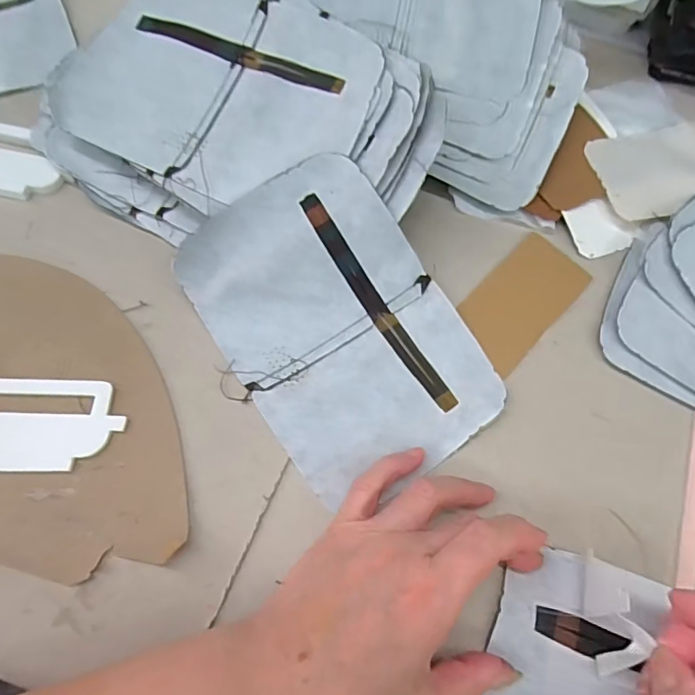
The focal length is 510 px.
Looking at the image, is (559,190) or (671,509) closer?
(671,509)

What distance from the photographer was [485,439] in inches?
11.64

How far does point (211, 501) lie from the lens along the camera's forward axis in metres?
0.273

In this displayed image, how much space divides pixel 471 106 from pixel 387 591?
0.990 feet

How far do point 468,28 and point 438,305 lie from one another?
0.627 ft

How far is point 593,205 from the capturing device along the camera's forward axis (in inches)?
13.73

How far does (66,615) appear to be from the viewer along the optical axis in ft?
0.824

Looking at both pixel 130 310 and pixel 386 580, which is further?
pixel 130 310

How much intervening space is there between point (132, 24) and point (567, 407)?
0.378 metres

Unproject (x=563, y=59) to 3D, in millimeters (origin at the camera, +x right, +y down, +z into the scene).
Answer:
(151, -201, 356)

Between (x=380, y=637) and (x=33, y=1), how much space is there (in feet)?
1.676

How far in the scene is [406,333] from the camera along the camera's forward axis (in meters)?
0.319

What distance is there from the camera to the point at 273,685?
0.199m

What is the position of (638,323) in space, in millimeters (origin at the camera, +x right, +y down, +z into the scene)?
(184, -15, 322)

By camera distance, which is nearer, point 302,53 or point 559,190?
point 302,53

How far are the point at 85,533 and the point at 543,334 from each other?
28.6 centimetres

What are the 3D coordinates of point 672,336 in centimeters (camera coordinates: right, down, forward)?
(20.3, -0.7, 31.9)

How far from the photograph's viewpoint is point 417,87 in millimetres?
296

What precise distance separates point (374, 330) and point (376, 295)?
0.022 m

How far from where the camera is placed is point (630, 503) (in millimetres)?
289

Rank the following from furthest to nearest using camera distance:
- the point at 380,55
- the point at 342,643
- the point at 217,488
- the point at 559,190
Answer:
the point at 559,190
the point at 380,55
the point at 217,488
the point at 342,643

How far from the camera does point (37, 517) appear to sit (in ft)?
0.882

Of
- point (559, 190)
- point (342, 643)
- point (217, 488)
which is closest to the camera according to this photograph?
point (342, 643)
